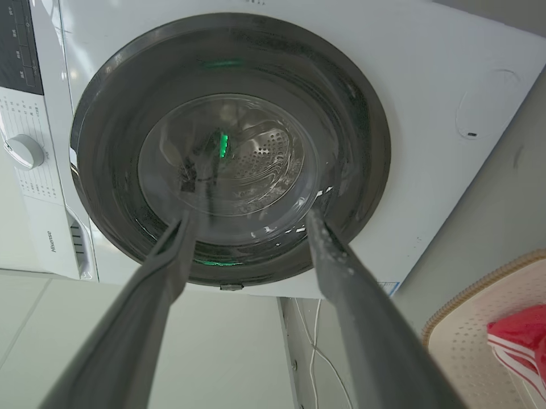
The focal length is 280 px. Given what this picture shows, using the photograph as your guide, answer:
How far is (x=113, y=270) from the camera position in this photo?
1.898ft

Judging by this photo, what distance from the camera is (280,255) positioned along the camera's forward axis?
56.1 centimetres

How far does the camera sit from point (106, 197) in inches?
16.39

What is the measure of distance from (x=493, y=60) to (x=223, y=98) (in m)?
0.42

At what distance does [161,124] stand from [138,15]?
13.4 centimetres

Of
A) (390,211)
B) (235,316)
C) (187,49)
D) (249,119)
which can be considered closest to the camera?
(187,49)

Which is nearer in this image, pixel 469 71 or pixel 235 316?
pixel 469 71

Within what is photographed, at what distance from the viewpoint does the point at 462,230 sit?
60.0 cm

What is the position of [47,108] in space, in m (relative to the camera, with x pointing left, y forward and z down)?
(0.360, 0.407, -0.155)

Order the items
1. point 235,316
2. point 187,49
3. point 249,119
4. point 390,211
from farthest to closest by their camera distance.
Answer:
point 235,316 → point 390,211 → point 249,119 → point 187,49

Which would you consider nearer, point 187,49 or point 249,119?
point 187,49

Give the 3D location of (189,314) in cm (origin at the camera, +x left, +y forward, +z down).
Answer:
(42.9, 139.5, 56.2)

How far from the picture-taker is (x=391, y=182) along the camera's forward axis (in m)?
0.53

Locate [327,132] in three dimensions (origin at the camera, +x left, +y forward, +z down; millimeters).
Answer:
(-78, 415, -105)

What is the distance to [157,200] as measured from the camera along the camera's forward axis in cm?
47.8

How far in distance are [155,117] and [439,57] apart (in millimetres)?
422

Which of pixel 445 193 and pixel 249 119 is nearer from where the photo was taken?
pixel 249 119

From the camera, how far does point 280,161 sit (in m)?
0.49

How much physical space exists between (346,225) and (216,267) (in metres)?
0.27

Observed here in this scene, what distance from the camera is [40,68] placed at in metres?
0.38

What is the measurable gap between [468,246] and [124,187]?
2.139ft

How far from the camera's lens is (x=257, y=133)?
0.45 metres

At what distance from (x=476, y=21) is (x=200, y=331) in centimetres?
144.9
